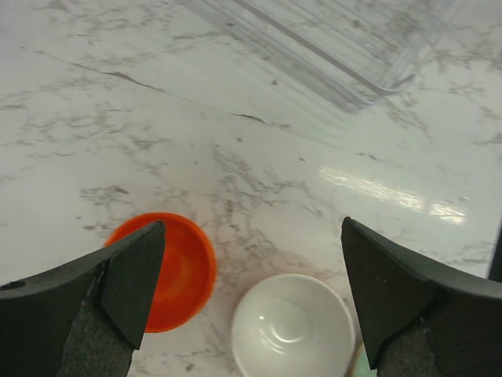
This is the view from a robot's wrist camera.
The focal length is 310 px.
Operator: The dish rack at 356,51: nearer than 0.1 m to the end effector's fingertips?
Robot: No
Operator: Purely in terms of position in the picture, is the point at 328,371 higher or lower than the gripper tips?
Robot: Lower
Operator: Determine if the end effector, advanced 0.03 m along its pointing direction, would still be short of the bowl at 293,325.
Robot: No
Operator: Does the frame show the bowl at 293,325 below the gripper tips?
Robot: Yes
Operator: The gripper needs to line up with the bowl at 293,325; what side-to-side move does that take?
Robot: Right by 4.4 cm
